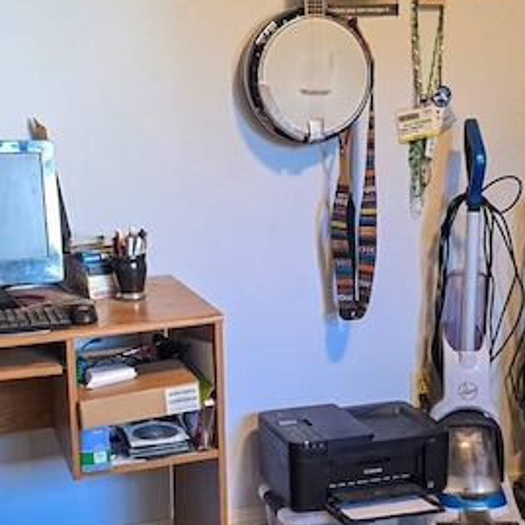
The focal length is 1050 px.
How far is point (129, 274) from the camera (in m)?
2.402
